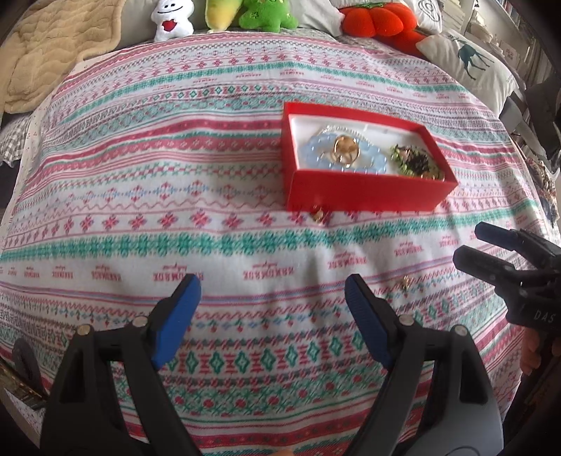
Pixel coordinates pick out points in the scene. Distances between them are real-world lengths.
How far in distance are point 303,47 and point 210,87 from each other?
0.728 ft

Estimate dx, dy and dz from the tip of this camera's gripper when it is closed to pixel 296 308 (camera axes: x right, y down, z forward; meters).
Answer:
(0.019, 0.032, 0.025)

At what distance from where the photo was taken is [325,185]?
162 millimetres

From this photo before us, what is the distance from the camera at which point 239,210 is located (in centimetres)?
19.1

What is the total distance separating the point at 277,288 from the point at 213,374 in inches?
3.25

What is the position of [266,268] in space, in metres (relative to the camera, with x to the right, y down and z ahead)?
(-0.004, 0.037, 0.169)

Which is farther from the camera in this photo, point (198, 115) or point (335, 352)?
point (198, 115)

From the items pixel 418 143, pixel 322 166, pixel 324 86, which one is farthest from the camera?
pixel 324 86

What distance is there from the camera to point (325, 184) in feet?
0.529

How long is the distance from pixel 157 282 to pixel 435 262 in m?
0.263

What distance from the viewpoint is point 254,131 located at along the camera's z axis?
0.237 m

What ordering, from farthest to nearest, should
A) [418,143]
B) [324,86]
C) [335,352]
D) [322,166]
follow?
[324,86]
[418,143]
[322,166]
[335,352]

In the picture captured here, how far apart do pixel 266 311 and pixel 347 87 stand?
0.362m

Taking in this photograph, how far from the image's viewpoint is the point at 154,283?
0.143m

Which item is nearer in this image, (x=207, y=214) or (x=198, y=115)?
(x=207, y=214)

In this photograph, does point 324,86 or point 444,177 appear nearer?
point 444,177

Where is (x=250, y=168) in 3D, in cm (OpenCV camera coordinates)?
(-2.1, -5.4, 21.5)

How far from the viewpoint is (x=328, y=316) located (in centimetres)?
15.2

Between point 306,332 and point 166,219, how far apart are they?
14.5 cm

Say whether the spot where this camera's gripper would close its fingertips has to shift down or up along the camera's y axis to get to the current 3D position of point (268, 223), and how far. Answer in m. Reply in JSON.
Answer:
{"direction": "up", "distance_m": 0.033}

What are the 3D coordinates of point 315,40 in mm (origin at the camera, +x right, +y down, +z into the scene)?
(95, -392, 336)

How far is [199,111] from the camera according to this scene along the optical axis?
22.8 centimetres

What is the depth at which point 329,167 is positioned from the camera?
17.1 cm

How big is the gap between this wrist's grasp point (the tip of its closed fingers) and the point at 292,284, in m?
0.041

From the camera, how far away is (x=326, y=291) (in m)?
0.161

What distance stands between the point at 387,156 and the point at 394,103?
0.724 feet

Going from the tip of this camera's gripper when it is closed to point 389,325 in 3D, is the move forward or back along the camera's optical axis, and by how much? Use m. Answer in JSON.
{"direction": "back", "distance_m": 0.062}
